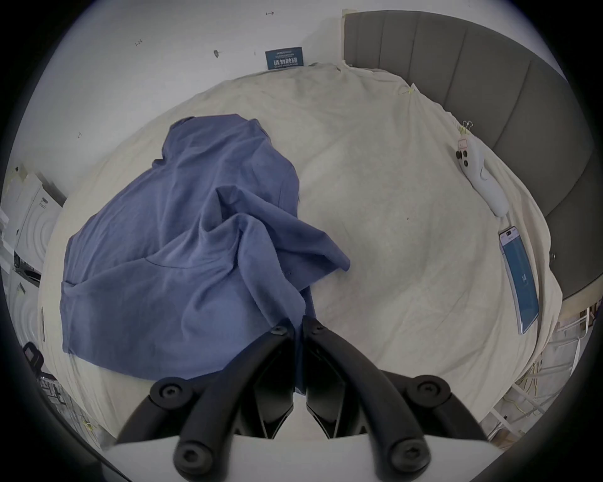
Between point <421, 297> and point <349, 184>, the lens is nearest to point <421, 297>.
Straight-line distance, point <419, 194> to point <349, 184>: 0.087 metres.
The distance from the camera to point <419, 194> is 0.175 metres.
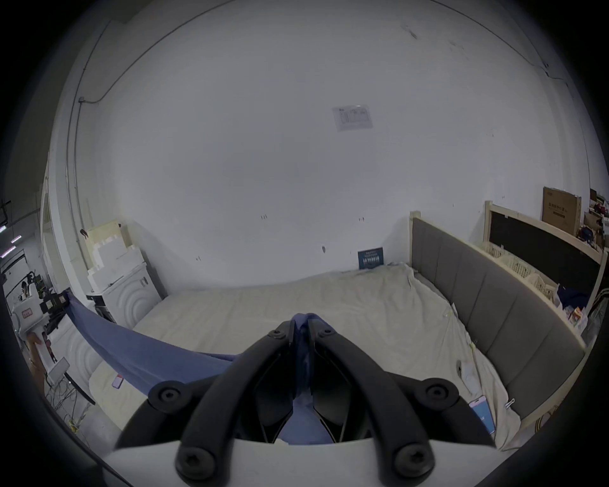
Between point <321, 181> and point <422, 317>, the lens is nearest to point <422, 317>.
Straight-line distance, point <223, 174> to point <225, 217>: 0.294 metres.
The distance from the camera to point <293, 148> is 0.970 metres.
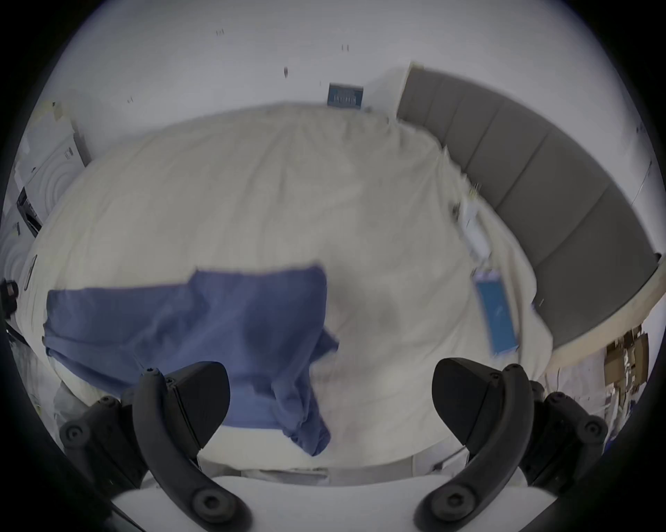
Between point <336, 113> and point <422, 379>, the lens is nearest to point <422, 379>.
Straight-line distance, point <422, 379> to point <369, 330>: 0.092 metres.
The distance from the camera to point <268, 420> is 0.160 metres.
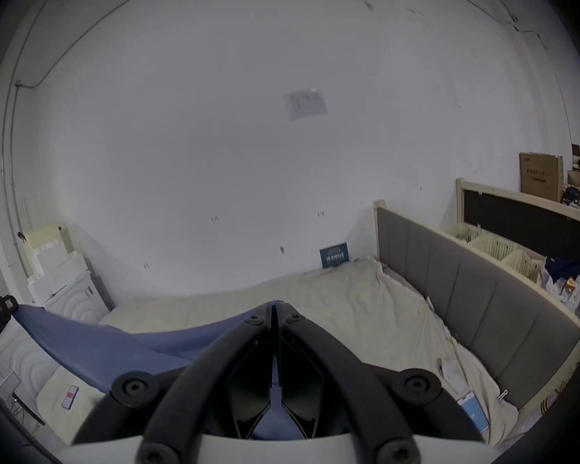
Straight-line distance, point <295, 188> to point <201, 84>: 0.828 metres.
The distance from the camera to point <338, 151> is 1.032 metres.
